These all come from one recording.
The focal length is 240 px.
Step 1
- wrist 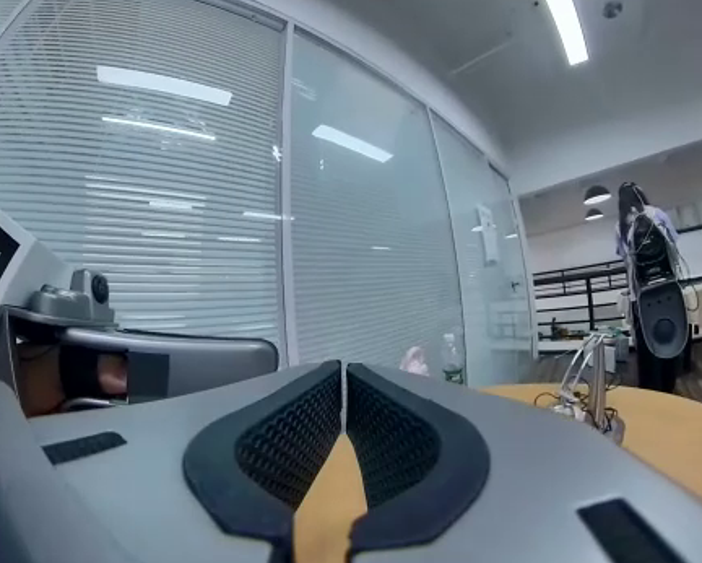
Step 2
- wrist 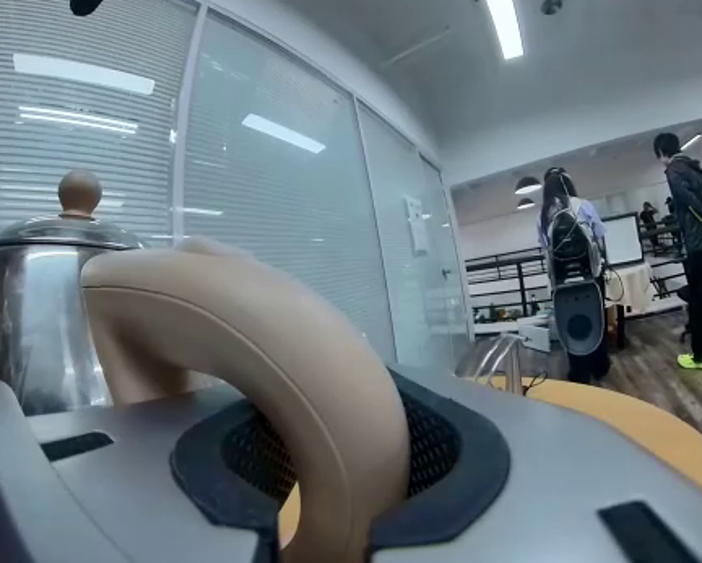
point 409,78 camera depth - 2.46 m
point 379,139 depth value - 1.61 m
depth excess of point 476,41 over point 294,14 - 0.87 m
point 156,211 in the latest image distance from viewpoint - 0.56 m
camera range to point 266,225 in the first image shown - 0.70 m
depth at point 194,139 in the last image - 0.62 m
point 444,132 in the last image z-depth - 2.94 m
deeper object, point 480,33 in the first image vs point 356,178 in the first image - Point 480,33 in the first image
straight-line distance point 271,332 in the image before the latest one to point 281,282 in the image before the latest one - 0.15 m
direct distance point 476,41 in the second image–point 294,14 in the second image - 2.30 m
